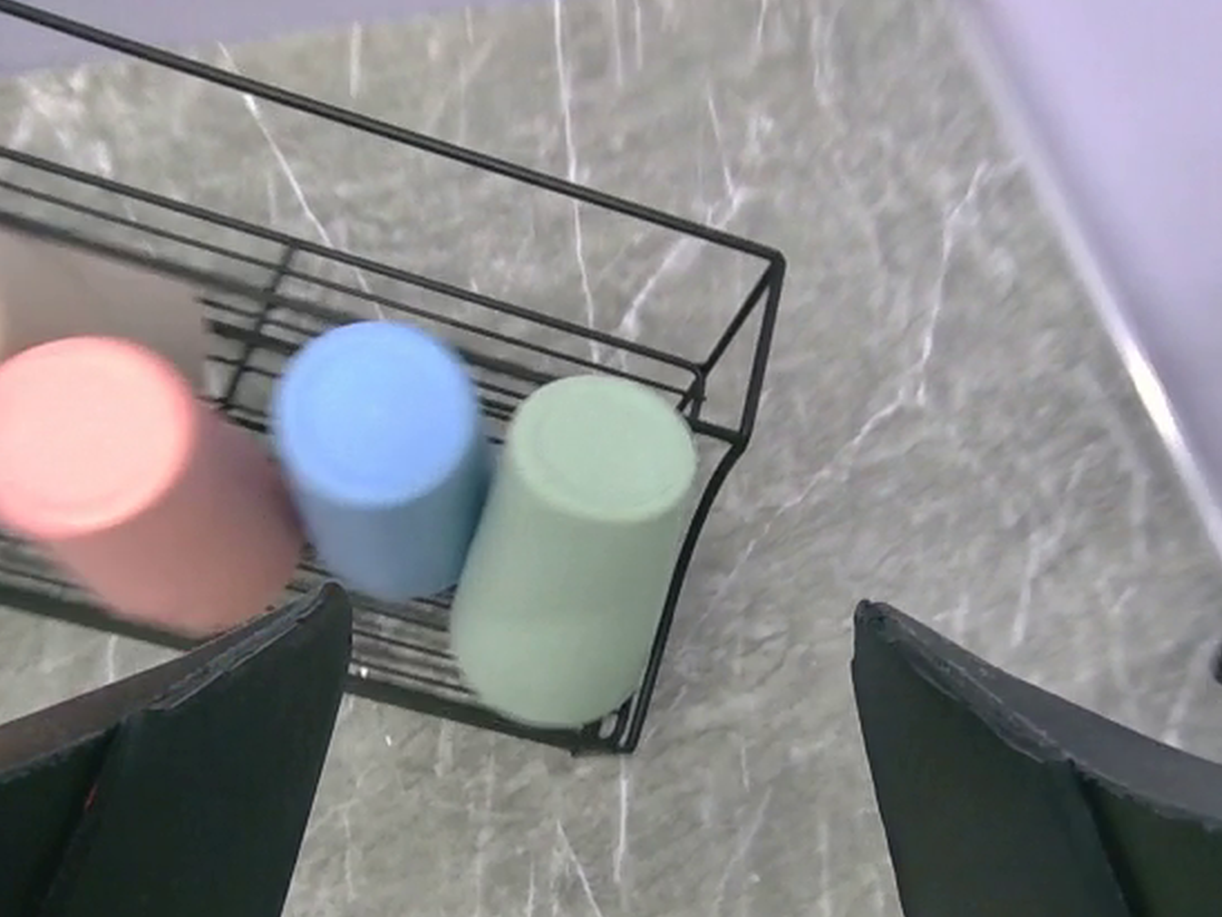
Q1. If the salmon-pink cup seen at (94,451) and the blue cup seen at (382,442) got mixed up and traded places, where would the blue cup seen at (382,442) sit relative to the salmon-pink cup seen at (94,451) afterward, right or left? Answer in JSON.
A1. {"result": "left"}

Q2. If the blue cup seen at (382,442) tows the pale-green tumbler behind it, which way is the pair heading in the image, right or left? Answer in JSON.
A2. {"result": "left"}

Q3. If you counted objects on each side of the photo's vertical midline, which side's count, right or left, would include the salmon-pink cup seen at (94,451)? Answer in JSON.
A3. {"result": "left"}

